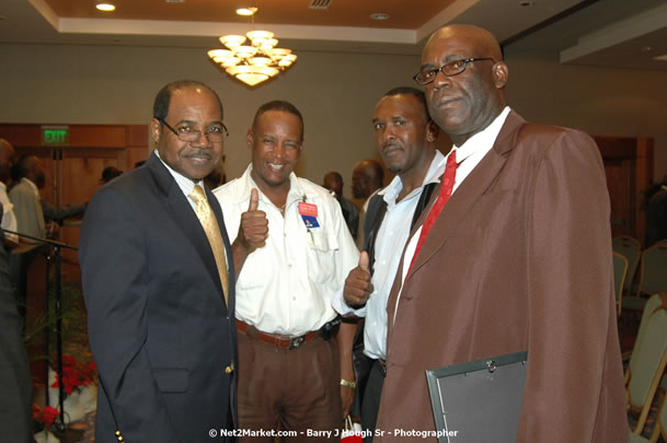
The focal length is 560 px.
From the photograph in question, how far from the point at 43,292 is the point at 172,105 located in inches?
129

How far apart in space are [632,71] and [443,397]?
1161cm

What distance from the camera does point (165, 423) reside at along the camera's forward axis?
1.56 m

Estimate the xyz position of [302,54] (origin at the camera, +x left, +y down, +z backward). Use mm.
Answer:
(523, -2857, -9533)

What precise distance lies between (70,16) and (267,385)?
305 inches

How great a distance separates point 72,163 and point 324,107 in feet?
14.3

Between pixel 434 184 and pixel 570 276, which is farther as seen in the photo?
pixel 434 184

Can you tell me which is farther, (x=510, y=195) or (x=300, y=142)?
(x=300, y=142)

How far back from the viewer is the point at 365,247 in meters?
2.44

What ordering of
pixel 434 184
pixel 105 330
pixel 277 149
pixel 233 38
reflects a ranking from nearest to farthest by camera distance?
pixel 105 330 < pixel 434 184 < pixel 277 149 < pixel 233 38

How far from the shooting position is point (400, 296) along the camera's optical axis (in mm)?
1417

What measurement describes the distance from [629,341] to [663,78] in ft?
25.9

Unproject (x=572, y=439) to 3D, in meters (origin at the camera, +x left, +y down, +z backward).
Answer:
(-0.47, 0.43, -1.09)

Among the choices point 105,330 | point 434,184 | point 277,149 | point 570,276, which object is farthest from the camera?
point 277,149

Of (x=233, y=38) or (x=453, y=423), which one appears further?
(x=233, y=38)

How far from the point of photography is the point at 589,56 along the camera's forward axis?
970 centimetres

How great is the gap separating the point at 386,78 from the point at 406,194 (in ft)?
25.5

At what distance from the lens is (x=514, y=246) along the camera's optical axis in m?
1.24

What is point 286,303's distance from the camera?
7.79 feet

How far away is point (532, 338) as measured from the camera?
1.15 m

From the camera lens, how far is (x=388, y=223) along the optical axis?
2321 millimetres

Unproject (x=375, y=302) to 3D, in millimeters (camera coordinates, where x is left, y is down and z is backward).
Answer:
(-166, 323, -2230)

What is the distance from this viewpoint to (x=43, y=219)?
682 centimetres
